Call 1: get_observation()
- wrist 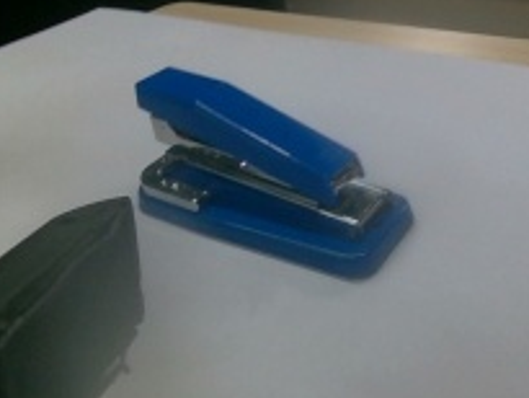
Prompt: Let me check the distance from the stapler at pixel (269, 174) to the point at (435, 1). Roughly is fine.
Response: 1372 millimeters.

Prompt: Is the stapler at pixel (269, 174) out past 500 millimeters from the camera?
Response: Nope.

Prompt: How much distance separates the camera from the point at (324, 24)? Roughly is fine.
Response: 537 millimeters.

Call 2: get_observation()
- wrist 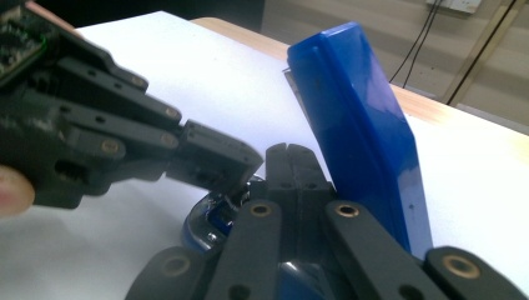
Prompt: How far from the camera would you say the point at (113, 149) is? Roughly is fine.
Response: 86 millimeters.

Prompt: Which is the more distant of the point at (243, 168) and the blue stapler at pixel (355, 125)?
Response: The point at (243, 168).

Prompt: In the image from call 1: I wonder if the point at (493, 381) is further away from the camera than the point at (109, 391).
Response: Nope.

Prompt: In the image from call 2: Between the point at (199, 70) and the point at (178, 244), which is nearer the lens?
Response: The point at (178, 244).

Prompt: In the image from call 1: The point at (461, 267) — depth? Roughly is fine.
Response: 213 millimeters.

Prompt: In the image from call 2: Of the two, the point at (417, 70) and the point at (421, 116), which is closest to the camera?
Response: The point at (421, 116).

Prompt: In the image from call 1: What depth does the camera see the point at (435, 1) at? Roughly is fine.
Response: 1426 millimeters.

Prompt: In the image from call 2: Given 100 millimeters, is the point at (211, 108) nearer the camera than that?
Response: Nope.

